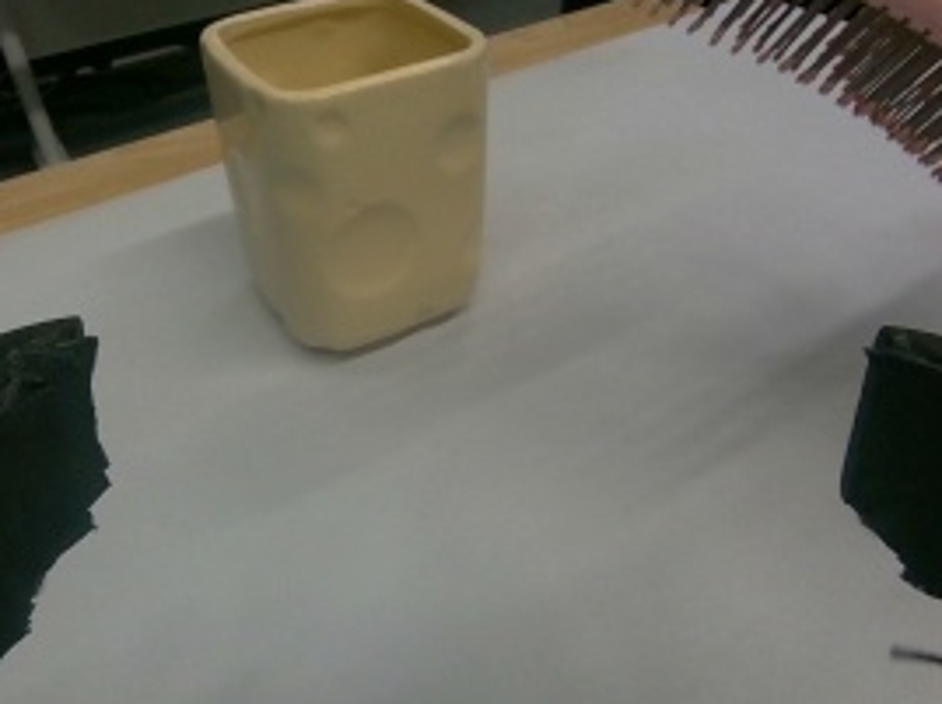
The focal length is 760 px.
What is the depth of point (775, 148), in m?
0.411
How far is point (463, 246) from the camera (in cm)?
29.1
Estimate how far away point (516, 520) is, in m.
0.242
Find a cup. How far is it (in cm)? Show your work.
Position in the image: (369, 190)
Endpoints: (233, 192), (484, 142)
Size in the image = √((484 − 233)² + (192 − 142)²) = 256 px
Physical size ≈ 9.3 cm
Distance = focal length × physical size / size in the image = 760 × 9.3 / 256 = 27.6 cm
